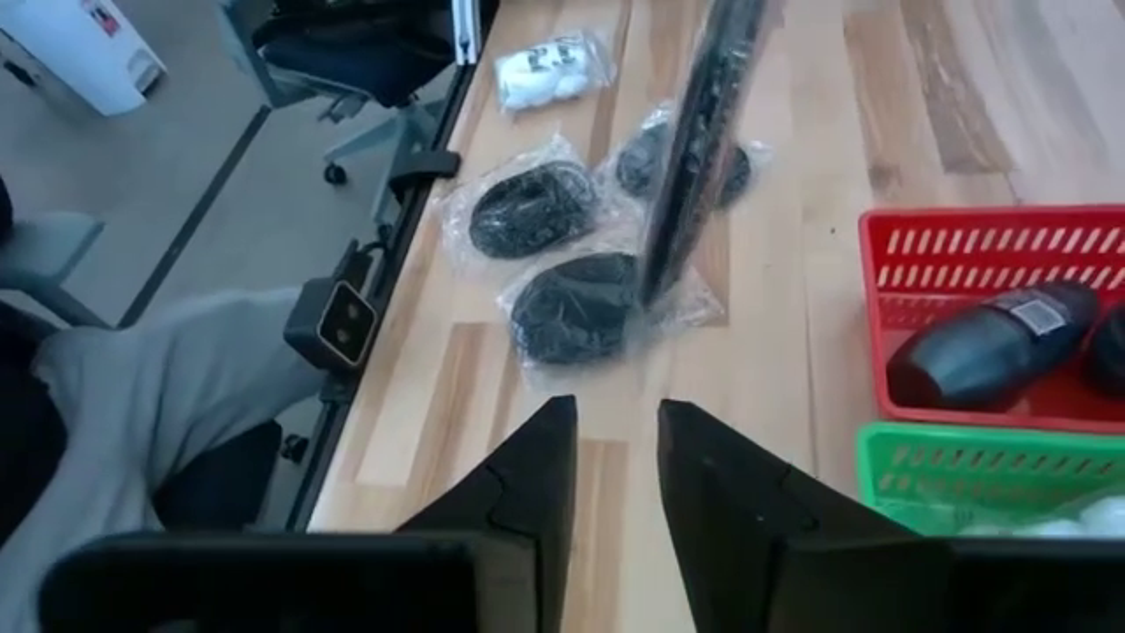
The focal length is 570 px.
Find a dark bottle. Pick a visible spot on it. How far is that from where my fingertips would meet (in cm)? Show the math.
Where the fingertips would meet: pixel (617, 416), depth ≈ 10.9 cm
Dark bottle: pixel (971, 361), depth ≈ 25.2 cm
Ahead = object depth - fingertip depth = 25.2 - 10.9 = 14.3 cm
Right of the fingertips ≈ 17.2 cm
Down from the fingertips ≈ 0.0 cm
Distance = √(ahead² + right² + down²) = √(14.3² + 17.2² + 0.0²) = 22.4 cm
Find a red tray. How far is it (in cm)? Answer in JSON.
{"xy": [946, 255], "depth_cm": 29.5}
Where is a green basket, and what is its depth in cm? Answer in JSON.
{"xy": [951, 477], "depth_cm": 24.4}
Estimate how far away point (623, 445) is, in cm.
31.1
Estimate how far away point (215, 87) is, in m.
2.526
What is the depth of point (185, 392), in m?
0.722
